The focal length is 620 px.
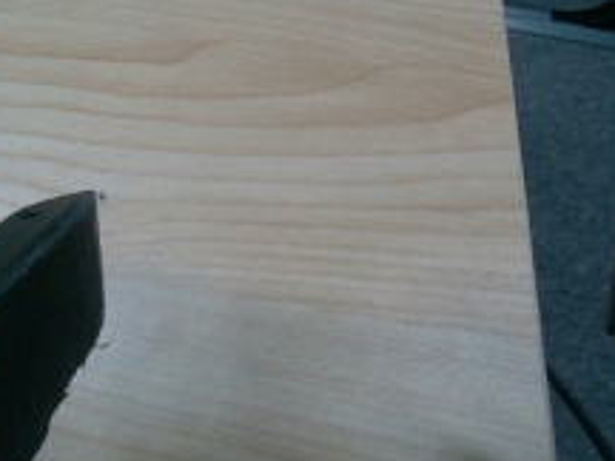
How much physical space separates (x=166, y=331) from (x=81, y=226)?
50 mm

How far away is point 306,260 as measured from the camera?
0.476 ft

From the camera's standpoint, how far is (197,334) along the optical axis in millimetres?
132

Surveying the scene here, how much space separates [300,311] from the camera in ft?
0.449

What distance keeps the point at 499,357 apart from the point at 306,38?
11.4 cm

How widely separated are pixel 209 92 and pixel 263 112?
0.057ft

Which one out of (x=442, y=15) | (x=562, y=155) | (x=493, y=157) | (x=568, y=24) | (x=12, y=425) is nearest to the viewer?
(x=12, y=425)

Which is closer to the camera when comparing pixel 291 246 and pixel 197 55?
pixel 291 246

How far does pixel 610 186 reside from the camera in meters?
1.024

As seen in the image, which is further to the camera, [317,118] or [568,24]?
[568,24]

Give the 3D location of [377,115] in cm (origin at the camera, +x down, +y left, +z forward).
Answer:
(-3.3, -2.0, 17.6)

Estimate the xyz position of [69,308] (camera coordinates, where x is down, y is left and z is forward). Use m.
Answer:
(0.011, 0.033, 0.085)

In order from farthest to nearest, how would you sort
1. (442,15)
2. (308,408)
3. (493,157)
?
1. (442,15)
2. (493,157)
3. (308,408)

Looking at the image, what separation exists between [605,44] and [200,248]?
1.335m

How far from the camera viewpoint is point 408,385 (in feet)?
0.424

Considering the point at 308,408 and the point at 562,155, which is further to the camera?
the point at 562,155

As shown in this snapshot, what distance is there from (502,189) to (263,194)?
0.063m

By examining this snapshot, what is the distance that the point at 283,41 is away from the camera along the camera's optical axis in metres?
0.192

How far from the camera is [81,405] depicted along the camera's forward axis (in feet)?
0.397

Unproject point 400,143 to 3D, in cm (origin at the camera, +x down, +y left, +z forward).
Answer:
(-2.4, -2.5, 17.0)

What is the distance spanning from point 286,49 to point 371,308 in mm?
92

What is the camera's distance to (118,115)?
0.550ft

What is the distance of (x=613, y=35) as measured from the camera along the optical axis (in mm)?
1275
